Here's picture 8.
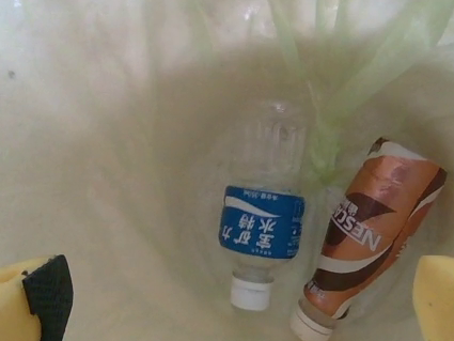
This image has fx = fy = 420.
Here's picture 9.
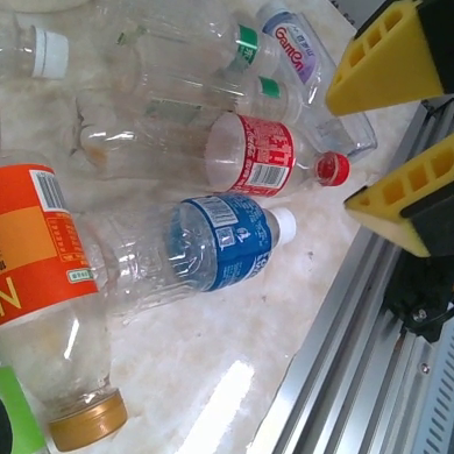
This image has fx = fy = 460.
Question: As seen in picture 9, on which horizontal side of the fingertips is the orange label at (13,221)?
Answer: left

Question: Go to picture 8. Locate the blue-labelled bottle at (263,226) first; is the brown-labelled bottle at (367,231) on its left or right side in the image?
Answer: right

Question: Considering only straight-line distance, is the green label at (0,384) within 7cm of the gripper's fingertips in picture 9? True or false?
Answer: false

